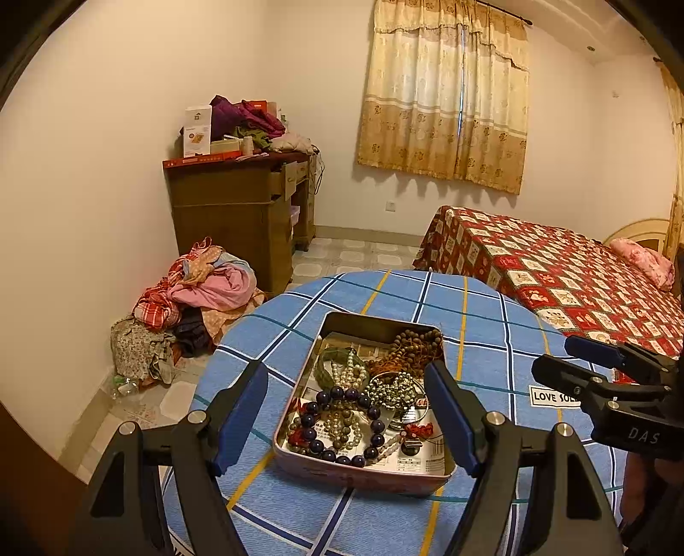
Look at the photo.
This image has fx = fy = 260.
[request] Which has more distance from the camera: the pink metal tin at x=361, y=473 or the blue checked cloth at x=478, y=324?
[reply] blue checked cloth
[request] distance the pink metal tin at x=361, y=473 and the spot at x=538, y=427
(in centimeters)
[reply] 23.0
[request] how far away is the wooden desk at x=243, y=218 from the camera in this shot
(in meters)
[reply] 1.120
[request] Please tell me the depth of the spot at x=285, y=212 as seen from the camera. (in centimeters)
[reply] 130.2
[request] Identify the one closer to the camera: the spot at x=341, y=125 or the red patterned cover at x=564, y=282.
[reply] red patterned cover at x=564, y=282
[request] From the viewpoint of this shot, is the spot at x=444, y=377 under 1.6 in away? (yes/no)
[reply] No.
